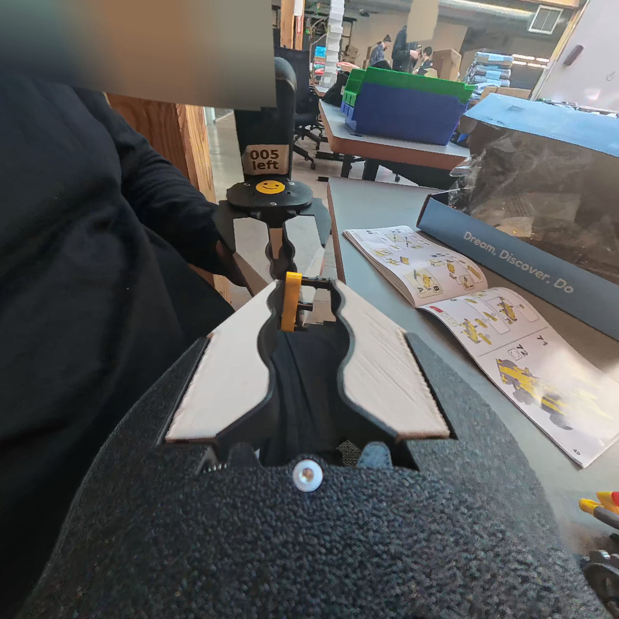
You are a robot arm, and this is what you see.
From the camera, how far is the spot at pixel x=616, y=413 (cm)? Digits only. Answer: 22.8
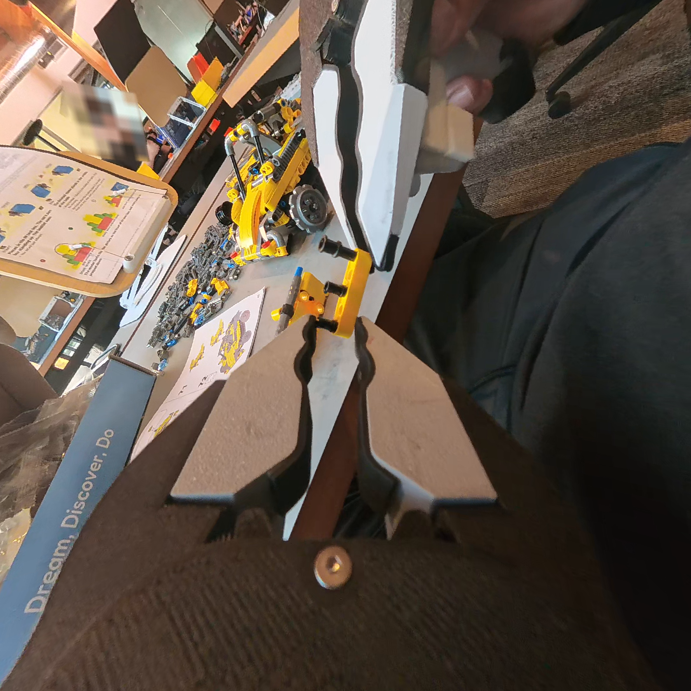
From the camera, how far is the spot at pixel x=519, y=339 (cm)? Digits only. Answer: 21.1
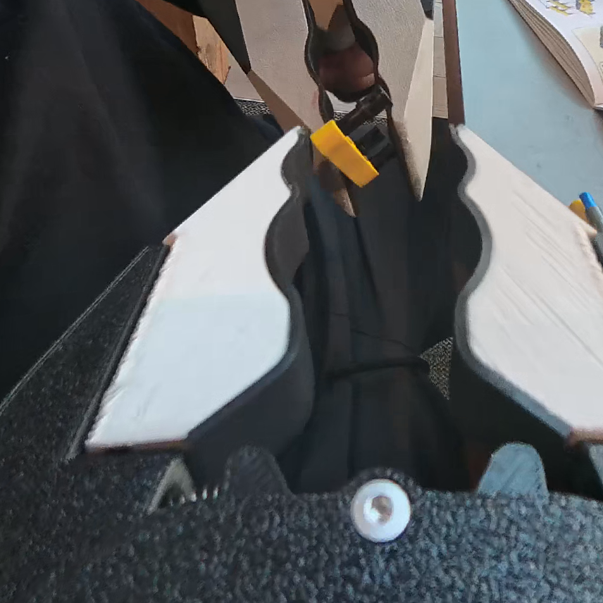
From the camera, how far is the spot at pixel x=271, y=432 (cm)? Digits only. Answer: 7.8
